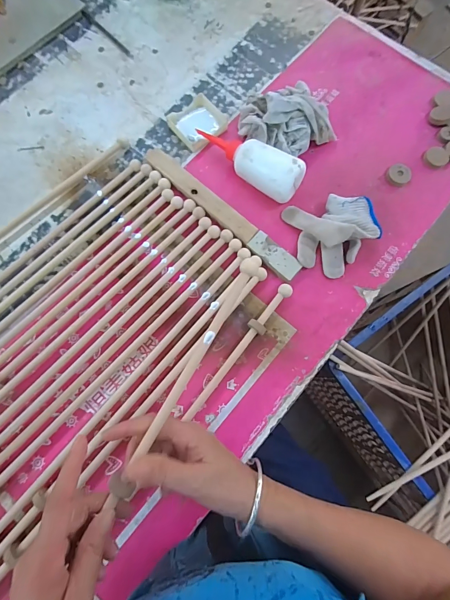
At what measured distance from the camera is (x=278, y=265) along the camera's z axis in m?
0.44

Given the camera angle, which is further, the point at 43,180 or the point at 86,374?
the point at 43,180

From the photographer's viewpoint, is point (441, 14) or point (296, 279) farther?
point (441, 14)

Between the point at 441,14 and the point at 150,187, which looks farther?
the point at 441,14

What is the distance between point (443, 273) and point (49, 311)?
826mm

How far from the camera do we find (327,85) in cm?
52.9

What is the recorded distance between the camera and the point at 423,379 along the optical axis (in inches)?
39.69

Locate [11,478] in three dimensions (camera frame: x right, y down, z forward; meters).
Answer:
(-0.260, 0.218, 0.375)

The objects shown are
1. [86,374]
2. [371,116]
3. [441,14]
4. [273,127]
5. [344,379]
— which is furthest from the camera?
[441,14]

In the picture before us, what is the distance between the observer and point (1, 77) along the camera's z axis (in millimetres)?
523

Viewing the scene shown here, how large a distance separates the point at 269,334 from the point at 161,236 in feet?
0.69

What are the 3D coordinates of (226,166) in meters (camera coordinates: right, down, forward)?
(0.003, -0.211, 0.485)

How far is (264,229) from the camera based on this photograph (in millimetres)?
467

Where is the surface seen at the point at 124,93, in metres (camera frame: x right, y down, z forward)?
(-0.170, -0.348, 0.520)

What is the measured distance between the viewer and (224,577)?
0.825 feet

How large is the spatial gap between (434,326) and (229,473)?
0.82 m

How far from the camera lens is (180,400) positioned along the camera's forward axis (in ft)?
1.33

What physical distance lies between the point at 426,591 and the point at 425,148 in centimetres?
56.5

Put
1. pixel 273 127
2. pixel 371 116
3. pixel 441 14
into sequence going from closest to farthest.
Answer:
1. pixel 273 127
2. pixel 371 116
3. pixel 441 14

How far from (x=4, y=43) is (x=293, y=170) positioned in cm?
55.4

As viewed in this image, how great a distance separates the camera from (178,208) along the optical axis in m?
0.46

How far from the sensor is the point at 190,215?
0.46 meters

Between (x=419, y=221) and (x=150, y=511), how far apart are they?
547 millimetres
